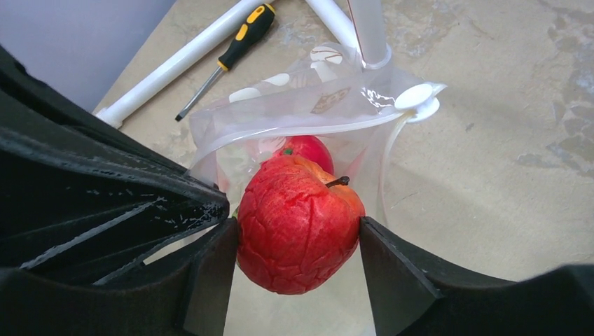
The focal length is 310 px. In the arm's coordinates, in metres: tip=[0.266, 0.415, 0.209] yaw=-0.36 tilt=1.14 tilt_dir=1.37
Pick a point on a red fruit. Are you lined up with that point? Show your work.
Red fruit: at (302, 209)
Going straight down, the gripper lands at: (298, 225)
Error right in the picture ≈ 0.009 m
Error up in the picture ≈ 0.004 m
Picture right, in the arm's axes = (cos(yaw), sin(yaw)) = (cos(-0.36), sin(-0.36)) = (0.936, -0.352)
Picture up, in the arm's axes = (-sin(yaw), cos(yaw)) = (0.352, 0.936)
Move = error right × picture right + error up × picture up = 0.009 × (0.936, -0.352) + 0.004 × (0.352, 0.936) = (0.010, 0.001) m
Target = tip + move = (0.266, 0.415) + (0.010, 0.001) = (0.276, 0.416) m
Distance to move = √(0.010² + 0.001²) = 0.010 m
Lined up (within 0.02 m)? 0.010 < 0.02, so yes
